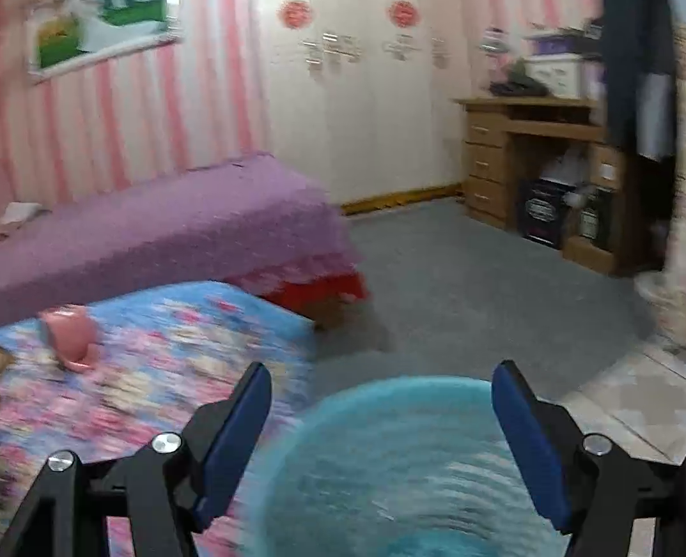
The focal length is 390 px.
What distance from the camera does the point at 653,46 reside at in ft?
2.543

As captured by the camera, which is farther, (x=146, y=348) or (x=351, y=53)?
(x=351, y=53)

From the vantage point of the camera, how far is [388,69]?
2.382m

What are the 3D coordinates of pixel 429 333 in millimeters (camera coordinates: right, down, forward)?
(287, 185, 1279)

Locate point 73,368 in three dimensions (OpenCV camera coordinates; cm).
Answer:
(-34.2, 11.6, 40.2)

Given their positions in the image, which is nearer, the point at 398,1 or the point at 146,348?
the point at 146,348

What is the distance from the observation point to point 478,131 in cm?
200.6

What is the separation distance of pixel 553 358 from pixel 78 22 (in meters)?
3.635

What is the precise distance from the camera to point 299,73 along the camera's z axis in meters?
2.238

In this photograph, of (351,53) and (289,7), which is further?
(351,53)

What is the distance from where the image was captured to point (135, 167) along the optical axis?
8.719ft

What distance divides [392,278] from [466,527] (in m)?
1.381

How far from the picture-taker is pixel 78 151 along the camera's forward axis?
2449mm

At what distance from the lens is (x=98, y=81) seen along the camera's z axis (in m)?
2.303

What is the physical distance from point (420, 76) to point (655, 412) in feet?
8.178

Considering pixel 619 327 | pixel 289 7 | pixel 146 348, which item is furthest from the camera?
pixel 289 7

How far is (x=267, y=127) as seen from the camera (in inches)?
91.01

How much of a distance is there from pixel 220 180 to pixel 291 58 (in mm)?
1064

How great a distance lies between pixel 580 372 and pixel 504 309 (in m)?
0.423

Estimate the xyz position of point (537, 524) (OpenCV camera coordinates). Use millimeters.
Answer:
(166, 223, 270)

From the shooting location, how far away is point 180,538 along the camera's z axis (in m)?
0.053

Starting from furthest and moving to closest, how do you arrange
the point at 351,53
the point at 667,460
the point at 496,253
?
1. the point at 351,53
2. the point at 496,253
3. the point at 667,460

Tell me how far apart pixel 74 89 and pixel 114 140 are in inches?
22.73
